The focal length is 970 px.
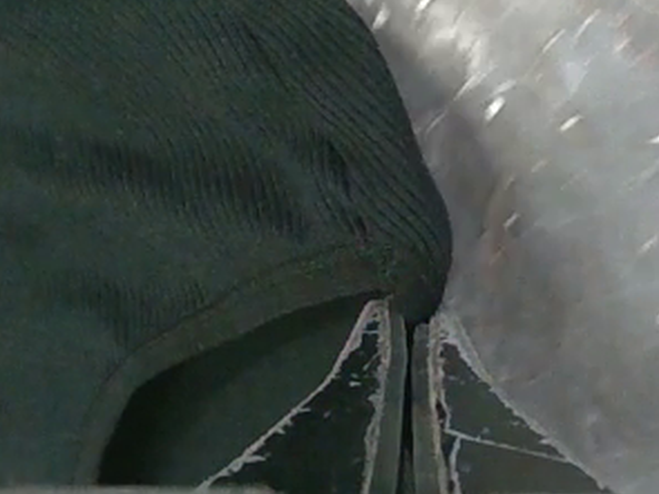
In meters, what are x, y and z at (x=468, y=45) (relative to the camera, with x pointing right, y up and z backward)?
(0.029, 0.042, -0.200)

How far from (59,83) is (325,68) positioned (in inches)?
2.51

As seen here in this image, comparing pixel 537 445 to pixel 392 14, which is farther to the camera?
pixel 392 14

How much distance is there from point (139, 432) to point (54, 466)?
0.024 metres

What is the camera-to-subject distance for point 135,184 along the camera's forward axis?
20.2cm

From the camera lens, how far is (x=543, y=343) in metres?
0.196

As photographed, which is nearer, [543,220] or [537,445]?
[537,445]

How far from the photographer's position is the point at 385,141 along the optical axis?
0.173 metres

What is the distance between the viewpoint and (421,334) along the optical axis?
12.8cm

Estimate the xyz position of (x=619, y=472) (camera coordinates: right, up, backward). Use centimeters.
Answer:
(5.9, -4.6, -19.3)

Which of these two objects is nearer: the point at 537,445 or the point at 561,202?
the point at 537,445

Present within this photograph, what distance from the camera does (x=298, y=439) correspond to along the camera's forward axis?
0.303 ft

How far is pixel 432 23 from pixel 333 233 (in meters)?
0.054

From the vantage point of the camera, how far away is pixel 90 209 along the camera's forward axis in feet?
0.683

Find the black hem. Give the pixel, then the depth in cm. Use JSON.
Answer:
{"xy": [217, 186], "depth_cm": 19.3}

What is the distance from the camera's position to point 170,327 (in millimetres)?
203

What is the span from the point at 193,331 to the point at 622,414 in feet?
0.289

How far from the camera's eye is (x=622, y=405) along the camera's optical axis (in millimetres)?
192
